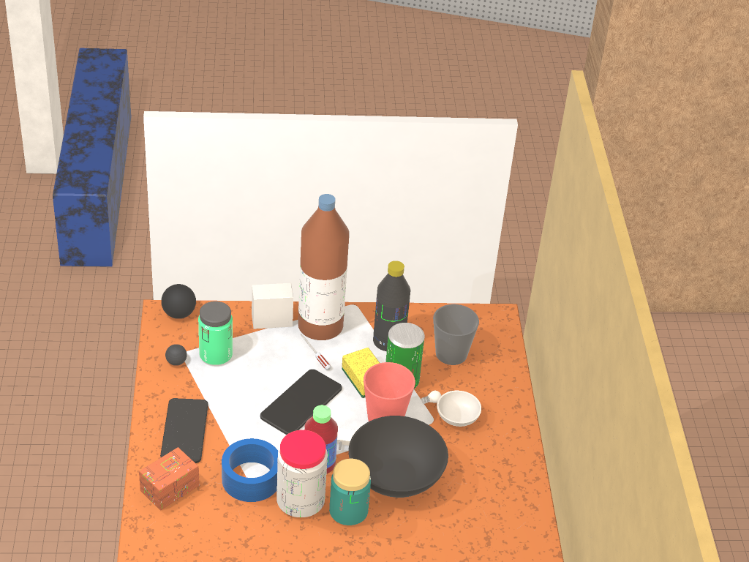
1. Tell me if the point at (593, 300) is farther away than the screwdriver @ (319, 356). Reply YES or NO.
NO
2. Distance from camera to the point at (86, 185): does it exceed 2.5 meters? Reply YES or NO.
YES
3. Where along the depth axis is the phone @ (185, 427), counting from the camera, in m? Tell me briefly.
Close to 2.57 meters.
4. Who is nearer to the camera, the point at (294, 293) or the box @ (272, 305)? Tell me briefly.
The box @ (272, 305).
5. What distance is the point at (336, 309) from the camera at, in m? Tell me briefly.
Somewhere near 2.73 meters.
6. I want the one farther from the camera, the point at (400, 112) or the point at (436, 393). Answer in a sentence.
The point at (400, 112) is farther.
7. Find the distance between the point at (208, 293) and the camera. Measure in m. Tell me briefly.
Estimated at 3.23 meters.
